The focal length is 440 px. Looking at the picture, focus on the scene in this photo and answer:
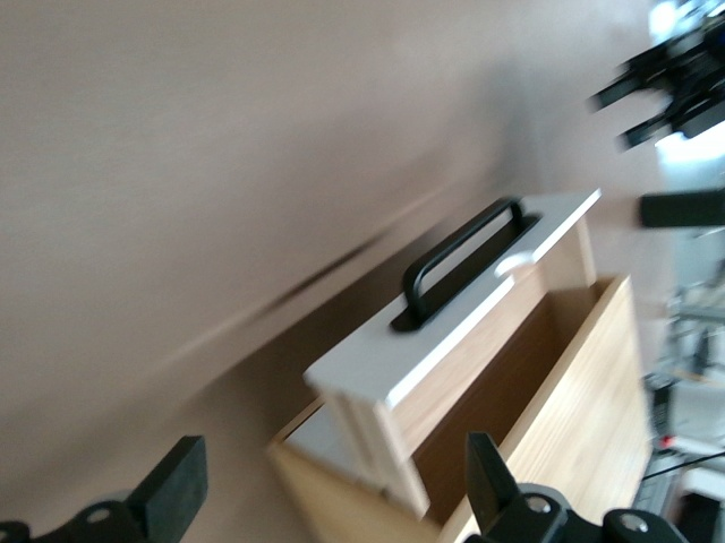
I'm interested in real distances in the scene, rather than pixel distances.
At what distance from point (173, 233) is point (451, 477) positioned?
0.962ft

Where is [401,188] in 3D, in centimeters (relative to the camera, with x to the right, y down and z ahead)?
(4.1, -10.3, 51.3)

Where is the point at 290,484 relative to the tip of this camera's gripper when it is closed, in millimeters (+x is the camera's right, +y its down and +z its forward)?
(-62, 137, 252)

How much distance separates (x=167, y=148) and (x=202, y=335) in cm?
14.9

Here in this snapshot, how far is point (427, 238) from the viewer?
1.804 feet

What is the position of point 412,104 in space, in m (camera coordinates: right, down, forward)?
(0.056, -0.204, 0.520)

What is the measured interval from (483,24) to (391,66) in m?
0.216

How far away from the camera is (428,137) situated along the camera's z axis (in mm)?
542

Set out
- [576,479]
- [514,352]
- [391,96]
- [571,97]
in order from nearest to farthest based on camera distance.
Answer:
[576,479] → [514,352] → [391,96] → [571,97]

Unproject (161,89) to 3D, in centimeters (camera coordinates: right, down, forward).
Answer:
(-15.5, -14.1, 32.9)

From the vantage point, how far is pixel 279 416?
413mm

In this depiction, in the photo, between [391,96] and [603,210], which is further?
[603,210]

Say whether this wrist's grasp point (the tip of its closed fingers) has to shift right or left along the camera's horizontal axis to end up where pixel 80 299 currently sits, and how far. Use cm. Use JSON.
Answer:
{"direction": "left", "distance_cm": 18.5}

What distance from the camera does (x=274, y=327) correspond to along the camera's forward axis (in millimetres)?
406

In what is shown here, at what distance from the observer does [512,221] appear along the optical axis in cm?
39.1

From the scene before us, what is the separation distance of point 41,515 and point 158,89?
1.005 feet

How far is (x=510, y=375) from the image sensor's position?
430mm

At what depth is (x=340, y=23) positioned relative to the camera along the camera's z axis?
44.1 cm

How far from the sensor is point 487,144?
63.3 centimetres

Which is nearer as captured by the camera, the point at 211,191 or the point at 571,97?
the point at 211,191

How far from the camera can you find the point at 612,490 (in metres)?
0.443

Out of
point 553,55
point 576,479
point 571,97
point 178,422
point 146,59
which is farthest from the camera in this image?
point 571,97

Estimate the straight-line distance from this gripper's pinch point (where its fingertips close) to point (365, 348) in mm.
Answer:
136

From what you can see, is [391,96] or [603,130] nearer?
[391,96]

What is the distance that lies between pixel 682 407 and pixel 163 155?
0.928 meters

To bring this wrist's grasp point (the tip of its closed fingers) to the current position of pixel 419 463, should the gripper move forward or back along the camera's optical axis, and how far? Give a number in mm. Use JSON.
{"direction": "forward", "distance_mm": 188}

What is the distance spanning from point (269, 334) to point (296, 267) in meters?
0.068
